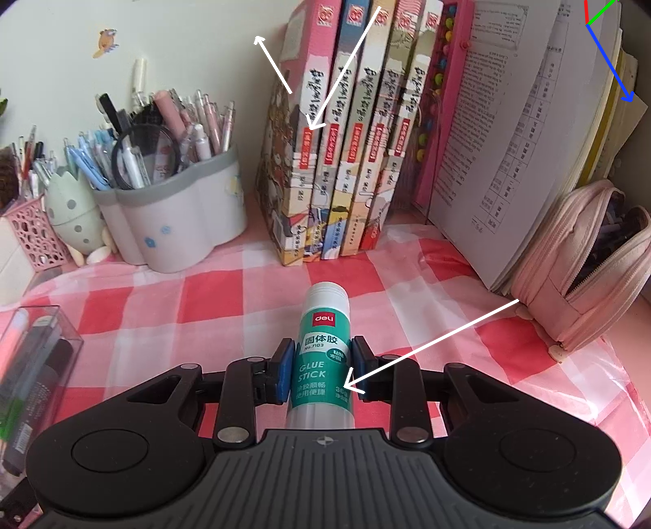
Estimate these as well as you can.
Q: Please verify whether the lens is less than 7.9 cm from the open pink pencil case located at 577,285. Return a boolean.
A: false
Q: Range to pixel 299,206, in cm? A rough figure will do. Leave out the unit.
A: 22
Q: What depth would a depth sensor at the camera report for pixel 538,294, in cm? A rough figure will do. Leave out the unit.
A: 18
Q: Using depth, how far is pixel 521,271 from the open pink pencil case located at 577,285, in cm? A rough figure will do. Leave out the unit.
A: 5
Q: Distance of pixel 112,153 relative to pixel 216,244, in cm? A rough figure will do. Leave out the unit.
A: 13
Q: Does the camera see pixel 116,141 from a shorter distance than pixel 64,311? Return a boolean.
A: true
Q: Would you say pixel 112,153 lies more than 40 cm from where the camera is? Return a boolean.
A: false
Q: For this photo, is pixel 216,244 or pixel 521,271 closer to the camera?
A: pixel 521,271
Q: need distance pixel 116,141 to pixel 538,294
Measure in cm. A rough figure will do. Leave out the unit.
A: 34
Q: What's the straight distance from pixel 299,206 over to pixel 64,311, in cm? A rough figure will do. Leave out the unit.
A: 24
